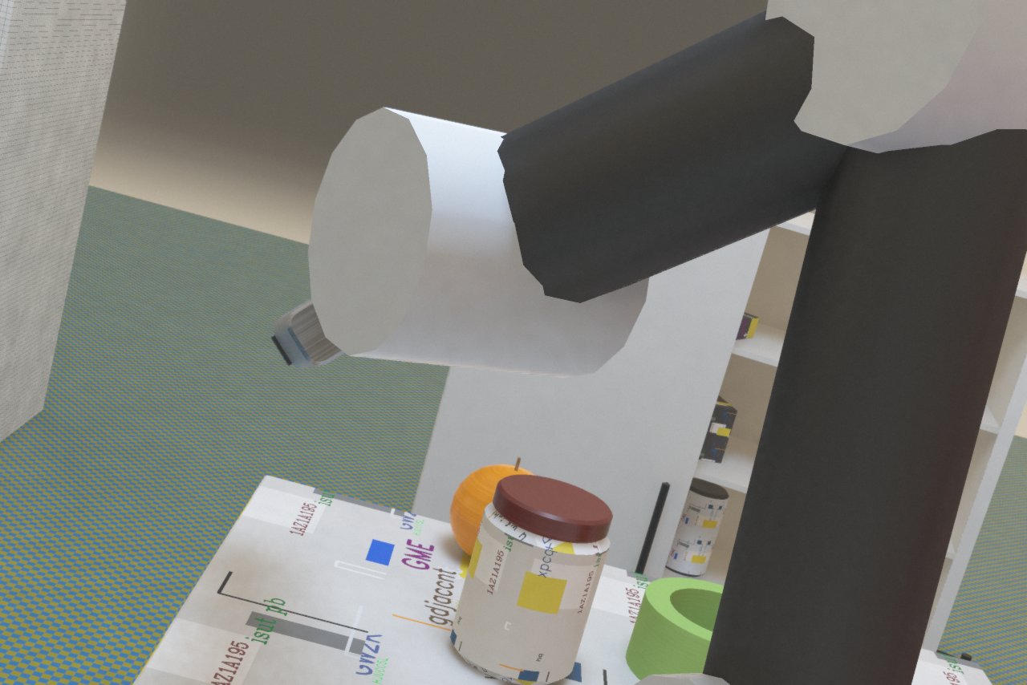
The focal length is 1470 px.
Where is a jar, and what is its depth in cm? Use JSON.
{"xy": [532, 580], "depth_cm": 88.3}
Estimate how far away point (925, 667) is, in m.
1.118
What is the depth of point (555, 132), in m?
0.528
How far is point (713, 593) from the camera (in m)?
1.014
